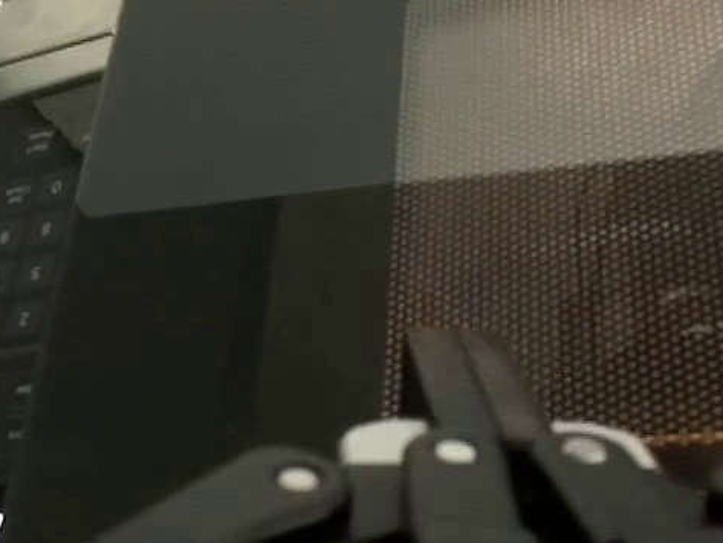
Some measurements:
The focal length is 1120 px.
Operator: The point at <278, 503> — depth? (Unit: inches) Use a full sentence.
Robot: Relative to the camera, the point at <278, 503> sits at a depth of 4.5 inches.
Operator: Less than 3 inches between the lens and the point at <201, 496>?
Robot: No
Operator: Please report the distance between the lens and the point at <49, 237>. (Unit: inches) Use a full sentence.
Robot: The camera is separated from the point at <49, 237> by 13.1 inches.
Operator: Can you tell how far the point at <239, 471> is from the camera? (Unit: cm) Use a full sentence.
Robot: The point at <239, 471> lies at roughly 12.1 centimeters from the camera.
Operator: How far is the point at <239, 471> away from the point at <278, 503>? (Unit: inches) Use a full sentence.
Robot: The vector from the point at <239, 471> to the point at <278, 503> has a length of 0.3 inches.
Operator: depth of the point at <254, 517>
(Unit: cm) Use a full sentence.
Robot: In this image, the depth of the point at <254, 517> is roughly 11.1 centimeters.
